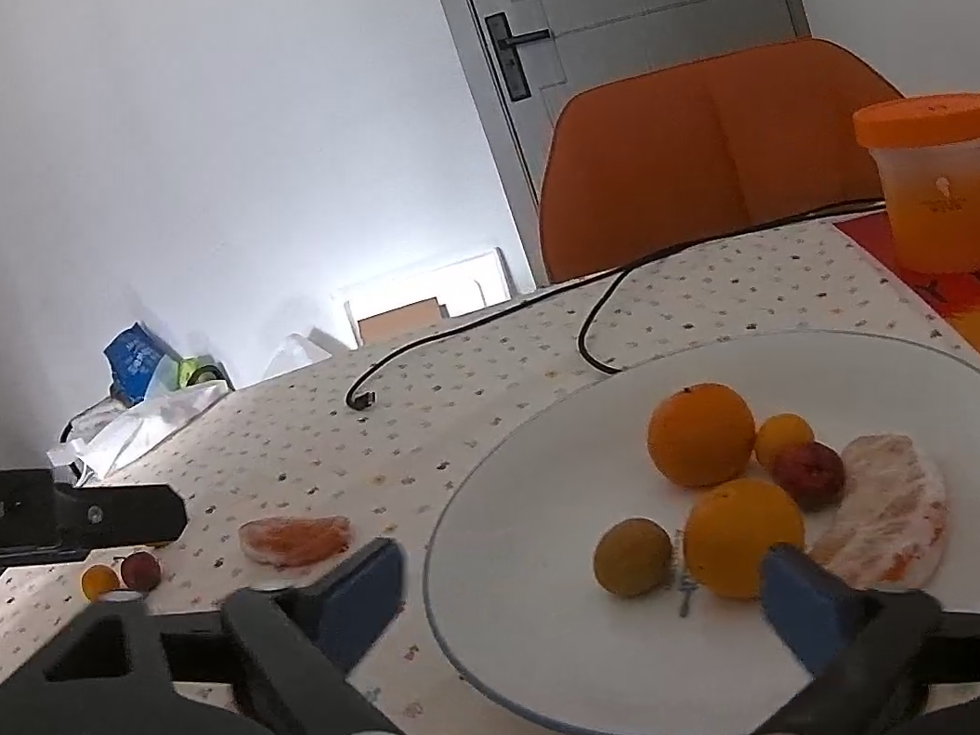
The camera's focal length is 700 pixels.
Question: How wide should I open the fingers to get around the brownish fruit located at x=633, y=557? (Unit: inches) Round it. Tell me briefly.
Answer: Something like 1 inch.

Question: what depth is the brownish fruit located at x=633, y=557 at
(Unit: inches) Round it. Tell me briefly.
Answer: That's 9 inches.

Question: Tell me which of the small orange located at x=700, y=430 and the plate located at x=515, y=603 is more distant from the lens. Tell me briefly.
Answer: Looks like the small orange.

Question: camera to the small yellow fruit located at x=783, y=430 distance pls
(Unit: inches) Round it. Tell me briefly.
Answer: It's about 10 inches away.

